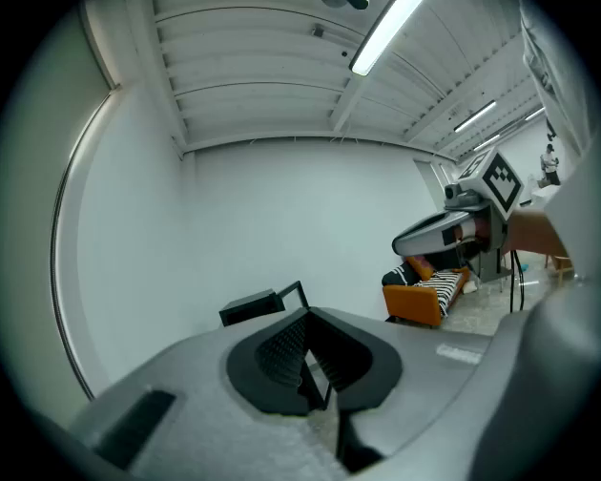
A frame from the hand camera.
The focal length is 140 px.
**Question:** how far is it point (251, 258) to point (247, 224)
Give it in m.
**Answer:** 0.32

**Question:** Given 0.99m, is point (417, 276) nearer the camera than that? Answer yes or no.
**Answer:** no

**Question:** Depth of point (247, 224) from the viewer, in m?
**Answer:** 1.31

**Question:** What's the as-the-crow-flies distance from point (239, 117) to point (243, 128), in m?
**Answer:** 0.15

